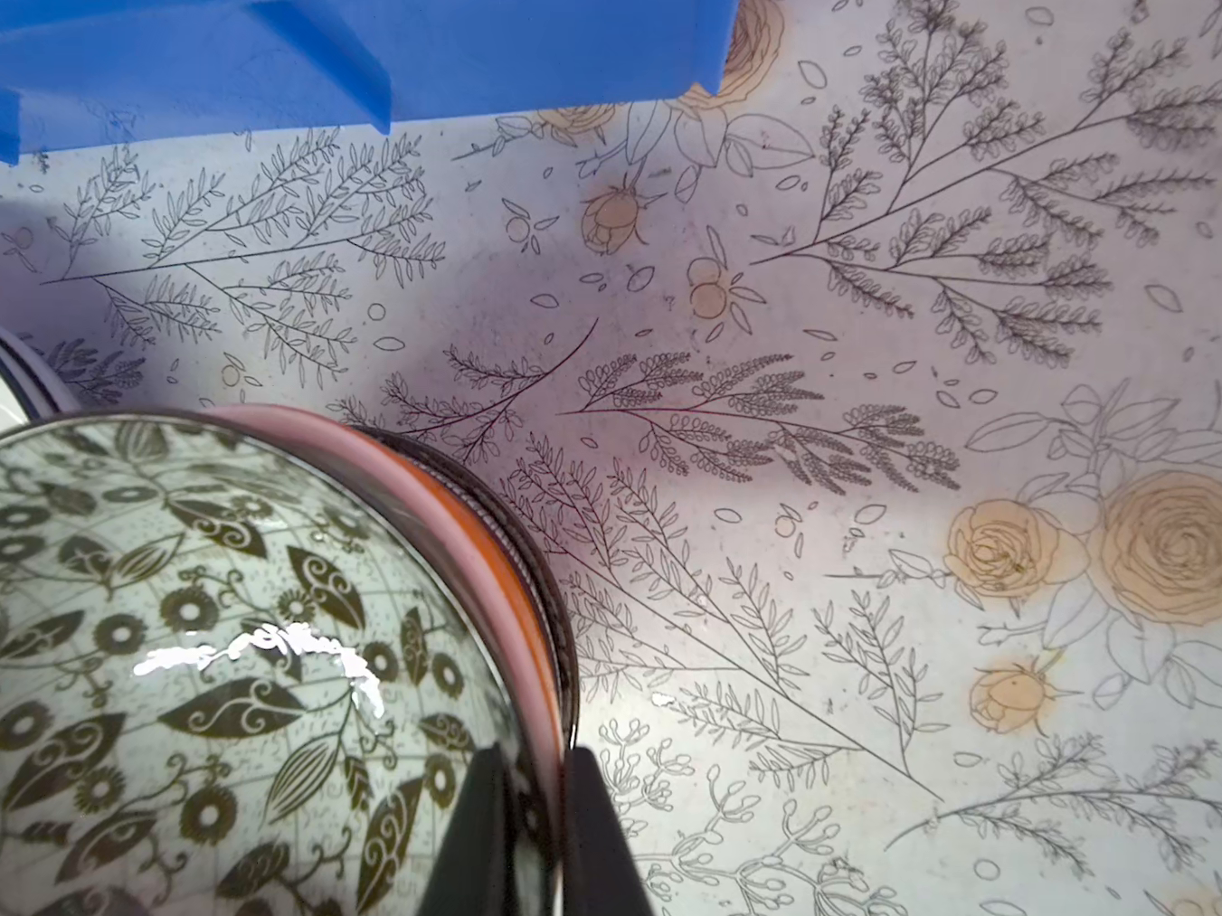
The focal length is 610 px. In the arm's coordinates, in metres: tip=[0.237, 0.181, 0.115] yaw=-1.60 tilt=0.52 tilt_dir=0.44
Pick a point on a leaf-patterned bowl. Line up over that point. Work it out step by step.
Leaf-patterned bowl: pixel (101, 681)
Going straight down, the gripper lands at: (610, 602)
Gap right in the image: about -0.100 m
Gap up in the image: about 0.001 m
Image right, in the arm's axes = (cos(yaw), sin(yaw)) = (cos(-1.60), sin(-1.60)) = (-0.029, -1.000)
Image up, in the arm's axes = (-sin(yaw), cos(yaw)) = (1.000, -0.029)
Move = gap right * image right + gap up * image up = -0.100 * (-0.029, -1.000) + 0.001 * (1.000, -0.029) = (0.004, 0.100) m
Goal = tip + move = (0.237, 0.181) + (0.004, 0.100) = (0.241, 0.281) m
Distance to move = sqrt(0.004^2 + 0.100^2) = 0.100 m
Lined up to begin with (within 0.02 m)? 0.100 >= 0.02, so no
